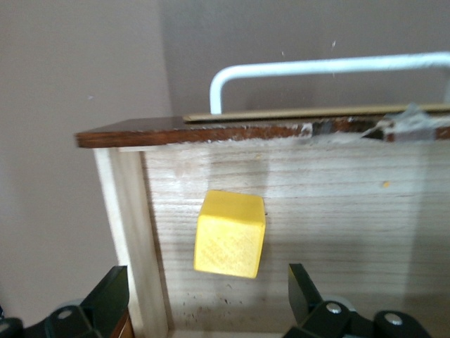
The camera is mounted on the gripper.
What advance is still needed to bring the fingertips level with the block, in mm? Roughly is fine.
Answer: 45
how much do we translate the arm in the plane normal to the approach direction to target the block
[mm] Roughly is fine. Count left and up as positive.
Answer: (-13, +5)
